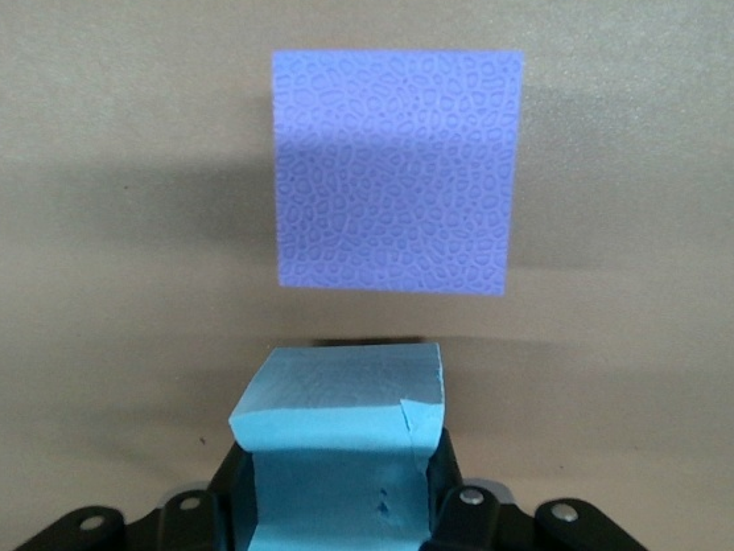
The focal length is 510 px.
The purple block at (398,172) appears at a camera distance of 5.0 inches.
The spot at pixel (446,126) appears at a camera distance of 4.8 inches.
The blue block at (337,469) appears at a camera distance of 5.9 inches.
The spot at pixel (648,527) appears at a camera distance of 8.1 inches.
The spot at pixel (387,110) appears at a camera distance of 4.8 inches.
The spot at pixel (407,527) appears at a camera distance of 5.8 inches.
